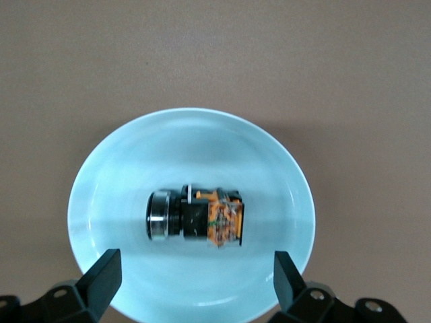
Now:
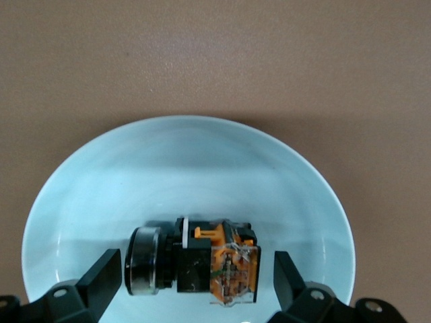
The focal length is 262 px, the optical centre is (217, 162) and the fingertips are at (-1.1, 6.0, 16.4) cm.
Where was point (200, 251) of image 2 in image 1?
[201, 206]
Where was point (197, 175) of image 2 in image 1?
[199, 156]
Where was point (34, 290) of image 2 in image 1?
[74, 240]
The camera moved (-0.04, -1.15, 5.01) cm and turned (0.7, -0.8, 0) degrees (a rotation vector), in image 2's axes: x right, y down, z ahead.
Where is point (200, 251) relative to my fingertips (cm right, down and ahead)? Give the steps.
In image 1: (201, 206)
Lens distortion: small
Corrected for the turn = (201, 206) rotated by (-0.7, 0.8, 0) degrees = (205, 209)
Shift in y = 209 - 251 = -42 px
Pixels from centre = 209 - 162 = 47 px
Depth = (focal length * move down - pixels from centre * move ahead) / shift = (262 * (-1.15) - 47 * 5.01) / (-42) = (-301.3 - 235.47) / (-42) = -536.77 / (-42) = 12.8 cm
Right of the camera = (x - centre x) * depth / focal length = (200 - 217) * 12.8 / 262 = -0.8 cm
Down from the camera = (y - centre y) * depth / focal length = (251 - 162) * 12.8 / 262 = 4.3 cm
Offset = (right, down, depth) - fingertips = (-0.8, 4.3, 12.8) - (-1.1, 6.0, 16.4) = (0.3, -1.7, -3.6) cm
Between the fingers? no
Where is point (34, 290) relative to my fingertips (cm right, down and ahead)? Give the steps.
In image 1: (74, 240)
Lens distortion: small
Corrected for the turn = (74, 240) rotated by (-0.7, 0.8, 0) degrees = (78, 243)
Shift in y = 243 - 290 = -47 px
Pixels from centre = 243 - 162 = 81 px
Depth = (focal length * move down - pixels from centre * move ahead) / shift = (262 * (-1.15) - 81 * 5.01) / (-47) = (-301.3 - 405.81) / (-47) = -707.11 / (-47) = 15.0 cm
Right of the camera = (x - centre x) * depth / focal length = (34 - 217) * 15.0 / 262 = -10.5 cm
Down from the camera = (y - centre y) * depth / focal length = (290 - 162) * 15.0 / 262 = 7.3 cm
Offset = (right, down, depth) - fingertips = (-10.5, 7.3, 15.0) - (-1.1, 6.0, 16.4) = (-9.4, 1.3, -1.4) cm
Between the fingers? no
